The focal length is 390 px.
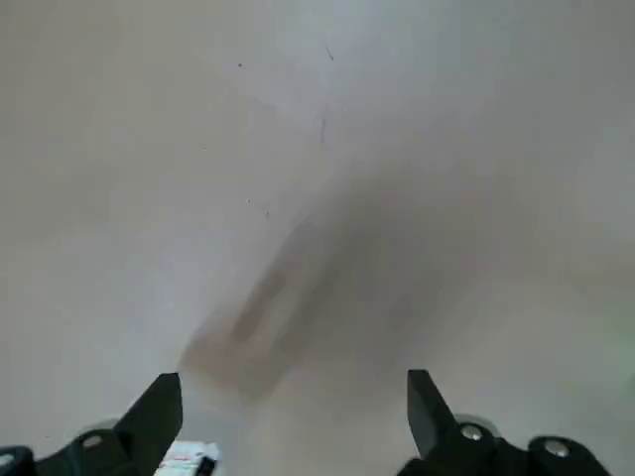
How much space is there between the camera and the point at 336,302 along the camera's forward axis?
52.3 centimetres

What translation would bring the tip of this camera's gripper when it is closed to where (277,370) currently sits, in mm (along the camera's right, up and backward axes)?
(-53, -140, -415)

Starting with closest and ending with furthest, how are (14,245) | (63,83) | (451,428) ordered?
(451,428) < (63,83) < (14,245)

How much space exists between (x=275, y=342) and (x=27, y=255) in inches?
14.34

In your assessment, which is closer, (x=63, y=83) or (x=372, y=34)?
(x=372, y=34)

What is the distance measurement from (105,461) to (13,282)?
59.3cm

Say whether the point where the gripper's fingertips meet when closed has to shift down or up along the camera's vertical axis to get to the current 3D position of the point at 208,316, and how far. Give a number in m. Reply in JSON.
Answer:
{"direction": "down", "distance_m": 0.055}

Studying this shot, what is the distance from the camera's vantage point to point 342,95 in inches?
16.88

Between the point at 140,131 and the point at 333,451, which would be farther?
the point at 333,451

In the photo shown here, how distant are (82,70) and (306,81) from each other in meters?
0.258

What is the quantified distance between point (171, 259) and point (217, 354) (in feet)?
0.526

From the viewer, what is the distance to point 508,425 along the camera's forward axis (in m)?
0.577

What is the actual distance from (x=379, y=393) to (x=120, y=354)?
396 mm

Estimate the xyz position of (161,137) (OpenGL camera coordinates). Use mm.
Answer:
(-189, 123, -458)

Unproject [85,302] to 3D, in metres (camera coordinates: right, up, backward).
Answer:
(-0.335, -0.091, -0.549)

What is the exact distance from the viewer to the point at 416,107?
1.405ft

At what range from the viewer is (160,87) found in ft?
1.438

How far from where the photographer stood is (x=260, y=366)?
569mm

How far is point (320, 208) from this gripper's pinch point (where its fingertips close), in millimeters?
335

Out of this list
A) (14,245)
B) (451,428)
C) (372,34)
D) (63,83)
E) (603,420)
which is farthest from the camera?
(603,420)

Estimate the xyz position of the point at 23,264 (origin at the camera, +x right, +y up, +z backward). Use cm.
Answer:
(-41.3, -3.4, -53.2)

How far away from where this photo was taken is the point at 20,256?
0.528 metres

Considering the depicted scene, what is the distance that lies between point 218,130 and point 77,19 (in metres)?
0.188

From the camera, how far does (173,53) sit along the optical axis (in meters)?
0.424

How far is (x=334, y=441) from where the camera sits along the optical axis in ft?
2.011

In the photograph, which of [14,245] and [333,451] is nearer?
[14,245]

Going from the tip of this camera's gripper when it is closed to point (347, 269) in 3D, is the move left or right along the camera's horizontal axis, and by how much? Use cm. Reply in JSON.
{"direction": "right", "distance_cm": 4.6}
